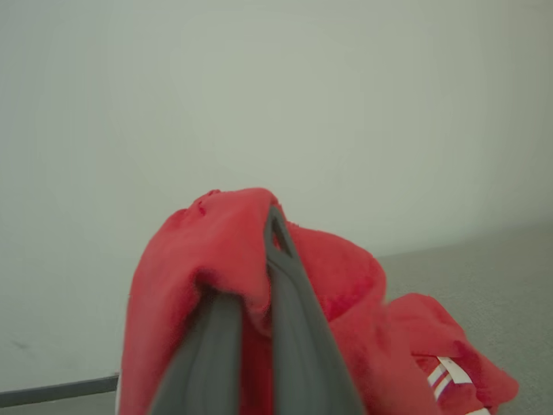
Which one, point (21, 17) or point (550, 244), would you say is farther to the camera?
point (550, 244)

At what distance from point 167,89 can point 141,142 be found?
110mm

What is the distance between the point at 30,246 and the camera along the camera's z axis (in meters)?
0.524

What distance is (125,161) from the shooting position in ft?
1.693

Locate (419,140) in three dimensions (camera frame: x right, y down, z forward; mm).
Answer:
(309, -145, 655)

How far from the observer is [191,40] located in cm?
47.1

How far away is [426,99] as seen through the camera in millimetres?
623

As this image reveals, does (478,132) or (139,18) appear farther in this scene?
(478,132)

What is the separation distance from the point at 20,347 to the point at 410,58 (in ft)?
3.530

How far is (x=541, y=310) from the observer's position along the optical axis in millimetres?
450

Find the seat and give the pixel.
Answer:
[508,259]

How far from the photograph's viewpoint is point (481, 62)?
623 mm

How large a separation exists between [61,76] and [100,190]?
0.211m

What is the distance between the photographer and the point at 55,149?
476mm

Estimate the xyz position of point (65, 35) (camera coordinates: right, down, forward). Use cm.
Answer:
(-34.4, -28.4, 41.7)

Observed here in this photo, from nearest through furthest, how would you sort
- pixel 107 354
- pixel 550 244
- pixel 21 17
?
1. pixel 21 17
2. pixel 550 244
3. pixel 107 354

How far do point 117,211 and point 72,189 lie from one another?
9.3 centimetres

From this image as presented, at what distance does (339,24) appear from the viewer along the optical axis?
1.711ft
